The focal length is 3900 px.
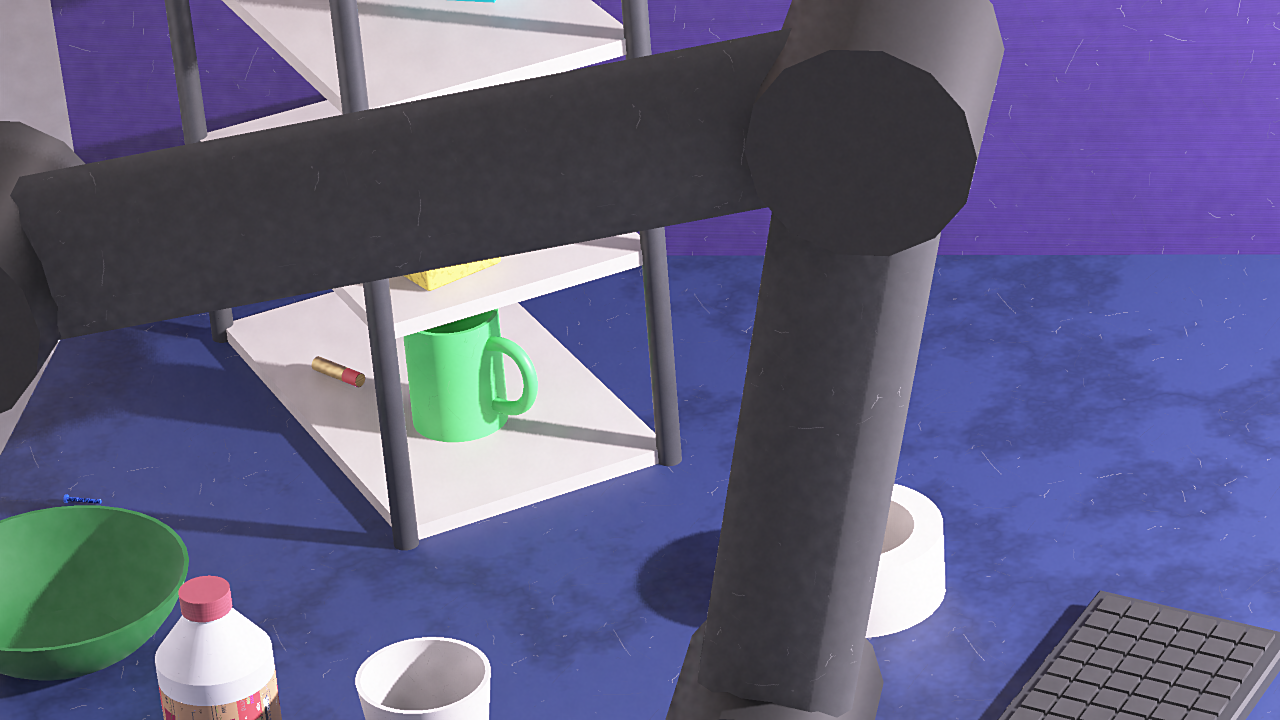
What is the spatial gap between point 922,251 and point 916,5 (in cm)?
11.8

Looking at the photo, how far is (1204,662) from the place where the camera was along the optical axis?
93.18 inches

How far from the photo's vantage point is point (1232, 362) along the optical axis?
2713 mm

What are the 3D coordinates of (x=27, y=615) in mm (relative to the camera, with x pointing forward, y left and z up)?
(2528, 397, -166)

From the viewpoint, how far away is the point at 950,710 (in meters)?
2.37

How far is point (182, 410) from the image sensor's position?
2757mm

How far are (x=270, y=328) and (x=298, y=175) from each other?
1.02m

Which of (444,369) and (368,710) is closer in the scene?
(368,710)

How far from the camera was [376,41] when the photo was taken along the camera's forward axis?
2.52 m

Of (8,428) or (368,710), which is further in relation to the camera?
(8,428)

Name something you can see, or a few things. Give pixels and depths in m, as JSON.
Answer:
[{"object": "mug", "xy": [464, 379], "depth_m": 2.647}, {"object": "battery", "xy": [338, 371], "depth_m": 2.751}]

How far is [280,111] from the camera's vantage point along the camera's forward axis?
2.90 metres

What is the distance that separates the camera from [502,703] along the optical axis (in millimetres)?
2411

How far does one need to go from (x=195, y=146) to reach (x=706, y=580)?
75.6cm

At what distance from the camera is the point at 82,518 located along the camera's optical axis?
255.0cm

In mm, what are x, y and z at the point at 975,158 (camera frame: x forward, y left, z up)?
(1762, -152, 91)

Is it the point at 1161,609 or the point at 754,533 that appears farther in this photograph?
the point at 1161,609

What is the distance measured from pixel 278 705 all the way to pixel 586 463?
0.39m
